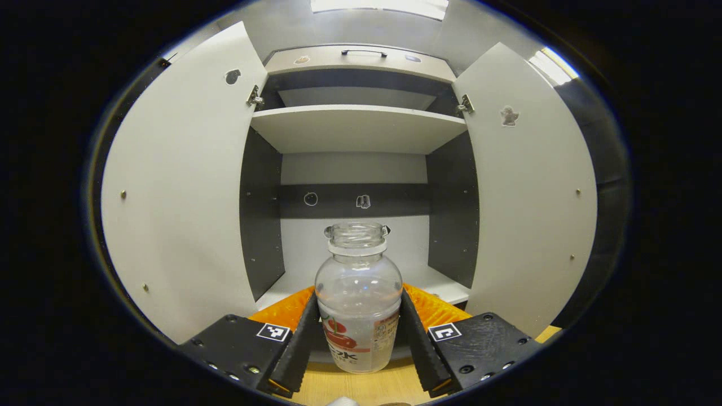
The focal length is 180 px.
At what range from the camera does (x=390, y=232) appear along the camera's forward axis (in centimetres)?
56.2

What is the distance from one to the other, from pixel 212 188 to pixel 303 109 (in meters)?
0.220

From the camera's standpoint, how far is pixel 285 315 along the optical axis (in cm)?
9.4

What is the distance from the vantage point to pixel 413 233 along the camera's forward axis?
1.887ft

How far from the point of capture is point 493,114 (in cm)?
23.7

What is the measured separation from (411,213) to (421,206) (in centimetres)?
4.5

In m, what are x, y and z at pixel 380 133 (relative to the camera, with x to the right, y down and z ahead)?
(0.038, -0.200, 0.413)

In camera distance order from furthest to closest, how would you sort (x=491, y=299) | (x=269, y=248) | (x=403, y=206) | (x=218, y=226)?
(x=403, y=206), (x=269, y=248), (x=491, y=299), (x=218, y=226)

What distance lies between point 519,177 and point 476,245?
0.191m

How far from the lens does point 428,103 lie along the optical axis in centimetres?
46.6

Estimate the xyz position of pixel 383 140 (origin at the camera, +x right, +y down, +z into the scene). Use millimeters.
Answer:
(50, -198, 455)

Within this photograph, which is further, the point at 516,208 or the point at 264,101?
the point at 264,101

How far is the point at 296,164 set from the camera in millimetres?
523

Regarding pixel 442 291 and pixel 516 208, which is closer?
pixel 516 208

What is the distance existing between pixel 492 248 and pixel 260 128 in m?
0.550

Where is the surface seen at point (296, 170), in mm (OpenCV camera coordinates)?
(-207, -126, 522)

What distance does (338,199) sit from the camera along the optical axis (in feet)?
1.768

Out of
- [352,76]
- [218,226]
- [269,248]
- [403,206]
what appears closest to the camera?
[218,226]

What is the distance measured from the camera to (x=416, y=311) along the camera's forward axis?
95 millimetres

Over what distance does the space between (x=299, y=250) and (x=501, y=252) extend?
0.527 meters

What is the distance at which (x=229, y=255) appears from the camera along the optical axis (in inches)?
8.36

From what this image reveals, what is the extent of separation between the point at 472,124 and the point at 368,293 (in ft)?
1.342

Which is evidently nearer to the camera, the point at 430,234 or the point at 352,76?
the point at 352,76
